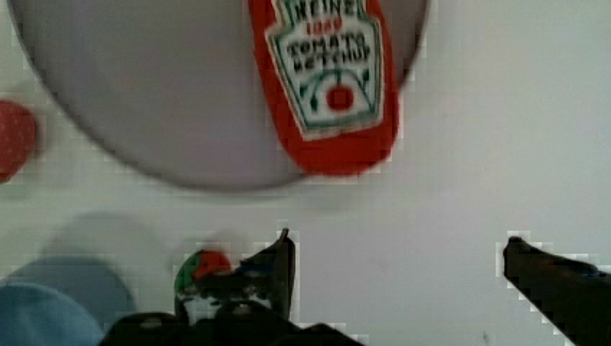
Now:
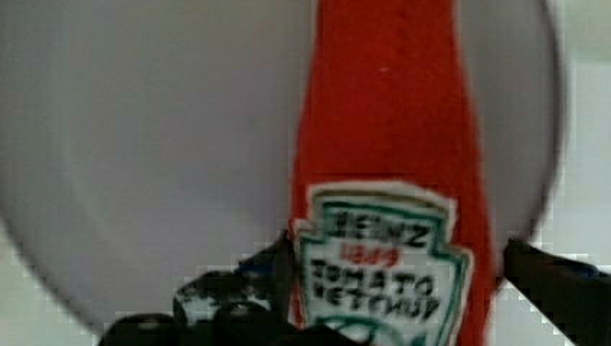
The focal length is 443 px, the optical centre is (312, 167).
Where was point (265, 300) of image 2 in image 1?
on the gripper
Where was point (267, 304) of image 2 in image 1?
on the gripper
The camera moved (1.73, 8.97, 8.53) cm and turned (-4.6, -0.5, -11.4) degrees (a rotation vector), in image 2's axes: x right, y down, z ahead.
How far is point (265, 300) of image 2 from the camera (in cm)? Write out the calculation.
Match in image 1: it moves with the camera, so can't triangulate
Depth: about 10.9 cm
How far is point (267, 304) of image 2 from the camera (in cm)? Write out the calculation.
Match in image 1: it moves with the camera, so can't triangulate
Depth: about 10.7 cm
